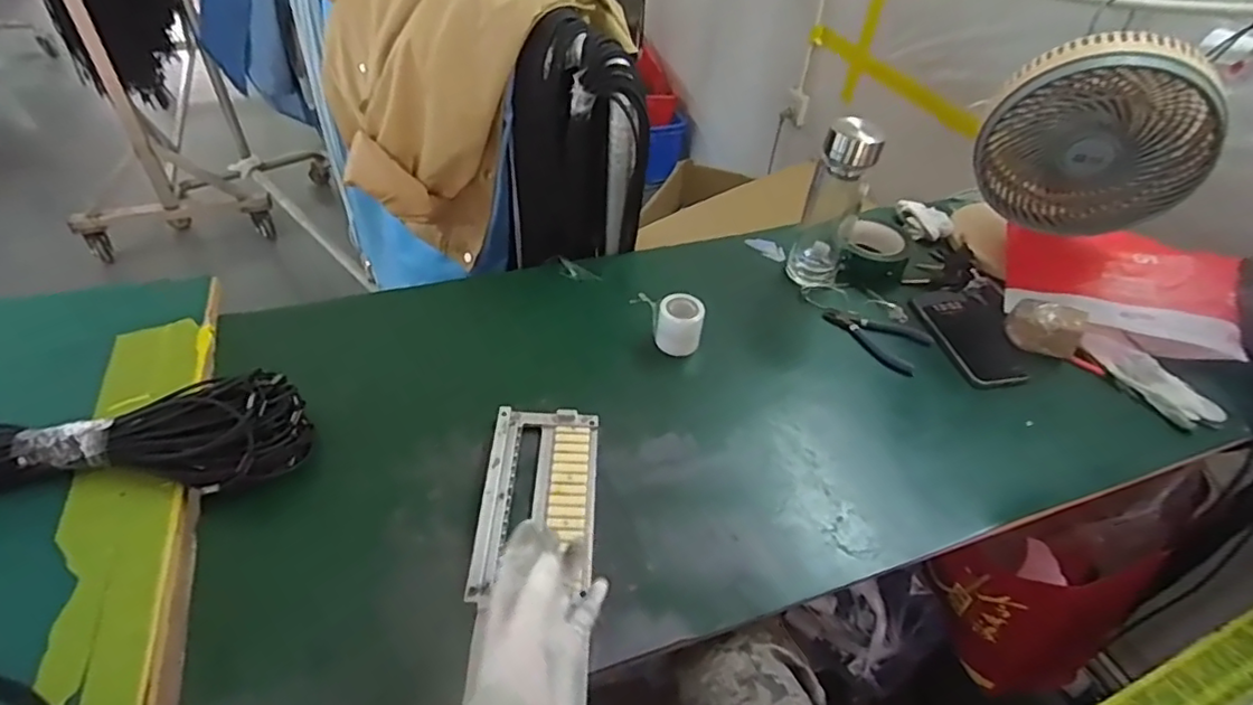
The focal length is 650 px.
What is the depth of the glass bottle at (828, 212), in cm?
81.3
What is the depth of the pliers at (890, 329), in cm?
80.7
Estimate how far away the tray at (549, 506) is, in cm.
58.9
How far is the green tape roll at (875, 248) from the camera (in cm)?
88.2
